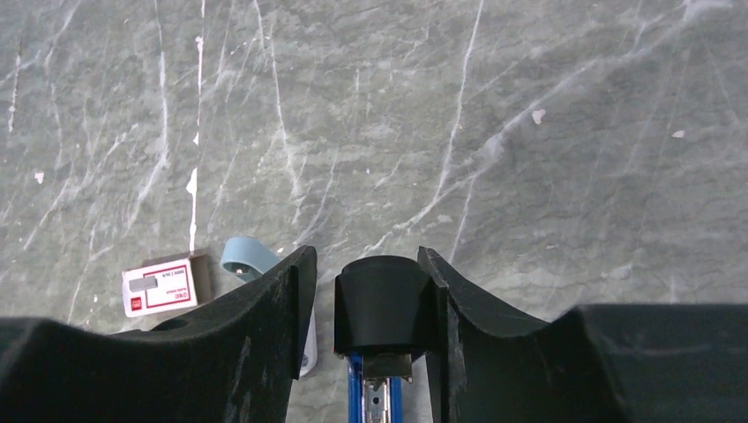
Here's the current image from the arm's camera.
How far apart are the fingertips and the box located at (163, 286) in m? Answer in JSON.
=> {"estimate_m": 0.215}
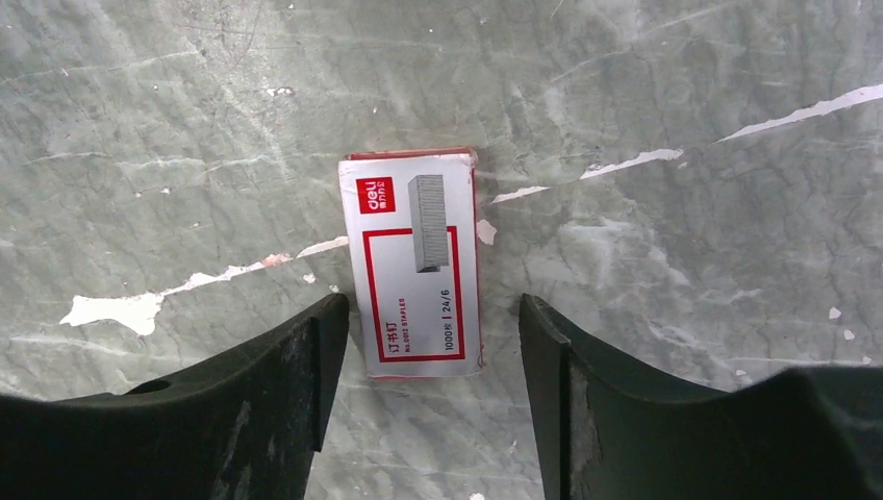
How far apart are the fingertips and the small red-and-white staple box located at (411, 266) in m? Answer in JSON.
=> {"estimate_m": 0.022}
